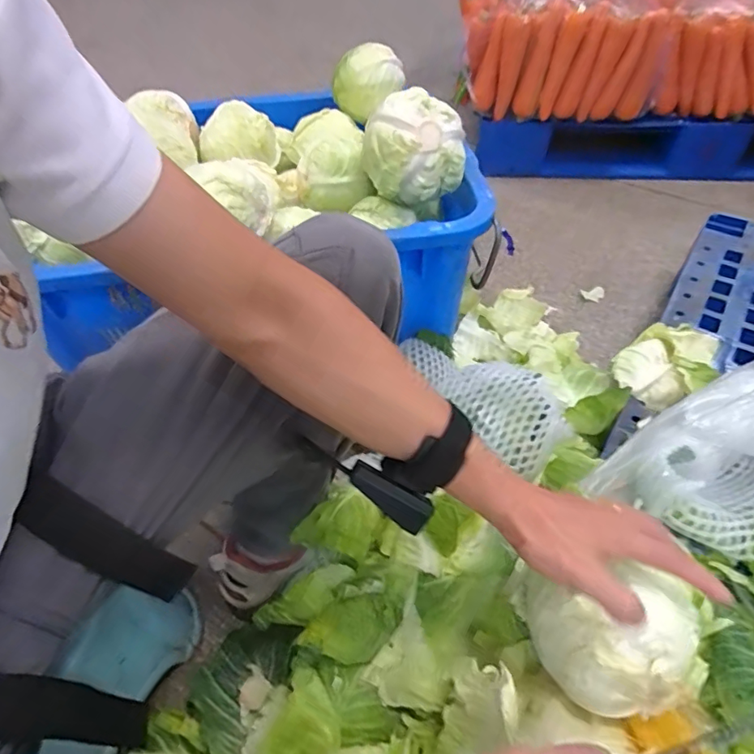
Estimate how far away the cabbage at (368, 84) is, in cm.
80.8
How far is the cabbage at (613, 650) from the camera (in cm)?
41.1
